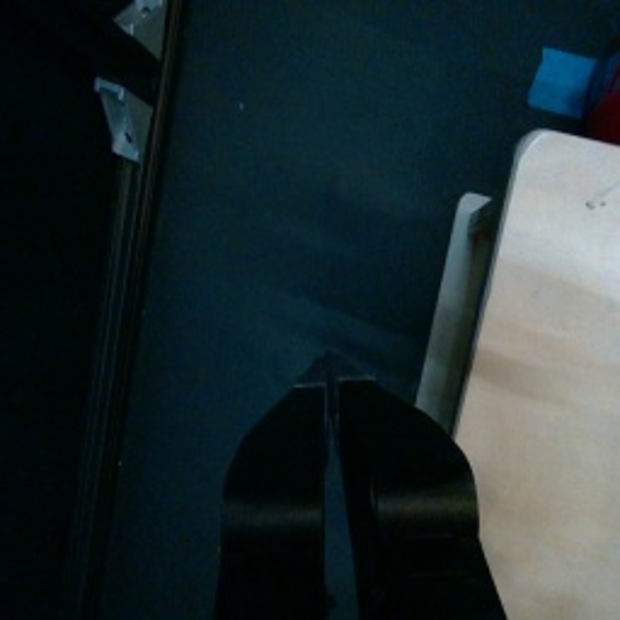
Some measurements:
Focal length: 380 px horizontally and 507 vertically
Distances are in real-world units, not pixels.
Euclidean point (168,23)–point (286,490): 28 centimeters
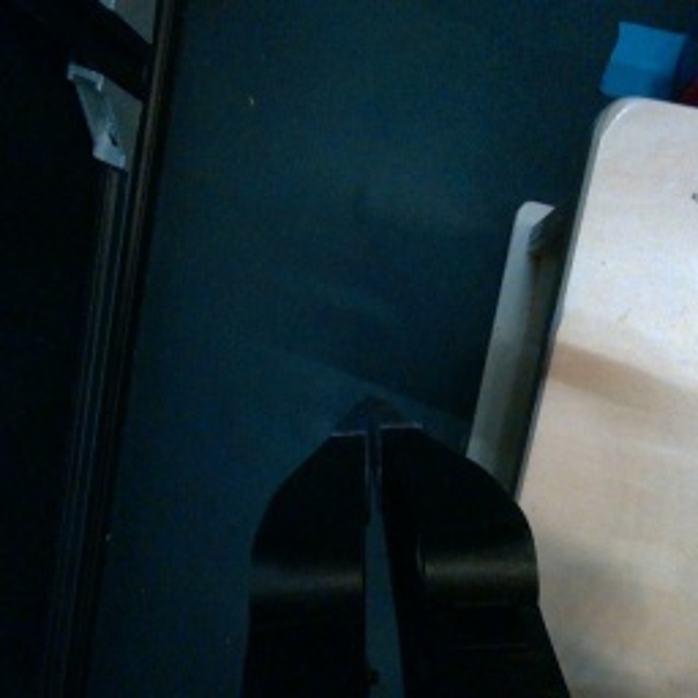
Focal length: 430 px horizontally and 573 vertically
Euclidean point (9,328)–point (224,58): 16 centimeters
